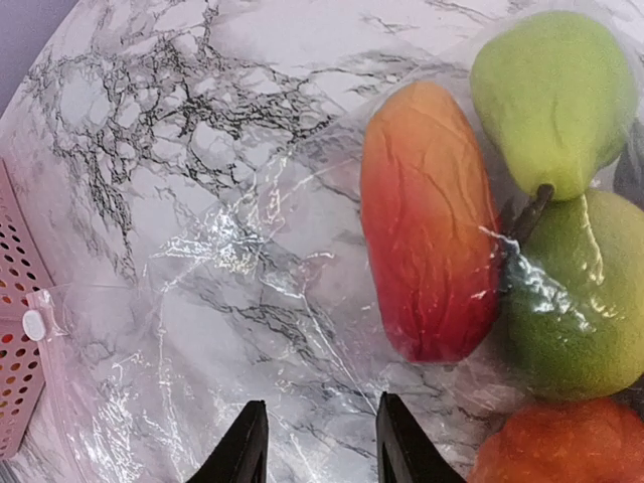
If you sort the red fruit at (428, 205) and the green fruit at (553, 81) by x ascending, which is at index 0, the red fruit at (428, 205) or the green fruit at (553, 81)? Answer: the red fruit
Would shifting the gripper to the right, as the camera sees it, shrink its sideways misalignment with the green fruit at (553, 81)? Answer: yes
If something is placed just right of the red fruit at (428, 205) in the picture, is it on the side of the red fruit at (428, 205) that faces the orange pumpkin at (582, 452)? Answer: yes
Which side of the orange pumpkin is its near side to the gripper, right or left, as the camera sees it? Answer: left
